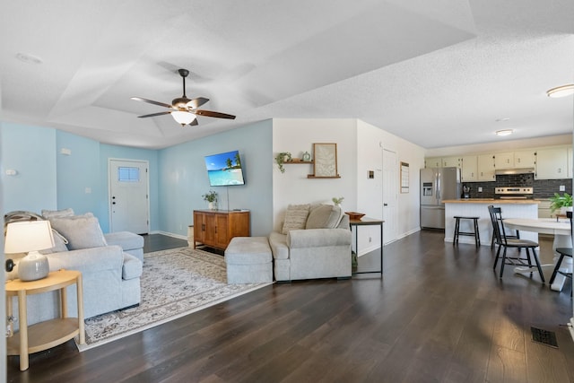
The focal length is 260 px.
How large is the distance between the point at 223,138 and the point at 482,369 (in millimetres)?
5061

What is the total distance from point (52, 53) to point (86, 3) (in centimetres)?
93

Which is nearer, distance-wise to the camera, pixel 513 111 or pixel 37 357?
pixel 37 357

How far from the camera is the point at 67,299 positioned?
2326 millimetres

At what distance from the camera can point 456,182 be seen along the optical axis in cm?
703

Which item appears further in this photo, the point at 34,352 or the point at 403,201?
the point at 403,201

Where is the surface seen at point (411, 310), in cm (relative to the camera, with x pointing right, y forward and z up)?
(123, 261, -118)

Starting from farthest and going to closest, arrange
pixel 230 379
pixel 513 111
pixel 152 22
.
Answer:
pixel 513 111 > pixel 152 22 > pixel 230 379

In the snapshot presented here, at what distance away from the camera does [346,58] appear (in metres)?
2.70

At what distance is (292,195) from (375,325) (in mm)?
2565

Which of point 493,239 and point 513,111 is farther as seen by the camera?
point 493,239

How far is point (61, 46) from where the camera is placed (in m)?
2.26

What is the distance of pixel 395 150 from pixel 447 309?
158 inches

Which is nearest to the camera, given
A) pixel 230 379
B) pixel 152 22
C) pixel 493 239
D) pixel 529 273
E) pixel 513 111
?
pixel 230 379

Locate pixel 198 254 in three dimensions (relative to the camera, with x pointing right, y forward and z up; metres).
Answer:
(-1.65, 4.93, -1.17)

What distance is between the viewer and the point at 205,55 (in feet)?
8.99

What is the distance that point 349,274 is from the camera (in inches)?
139

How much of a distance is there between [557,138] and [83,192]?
1079 centimetres

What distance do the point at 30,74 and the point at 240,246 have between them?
9.68ft

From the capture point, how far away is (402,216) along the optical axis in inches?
250

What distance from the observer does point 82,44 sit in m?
2.25

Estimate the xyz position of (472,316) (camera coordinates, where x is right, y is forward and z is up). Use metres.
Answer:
(1.74, 2.48, -1.17)

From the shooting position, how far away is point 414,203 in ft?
23.5
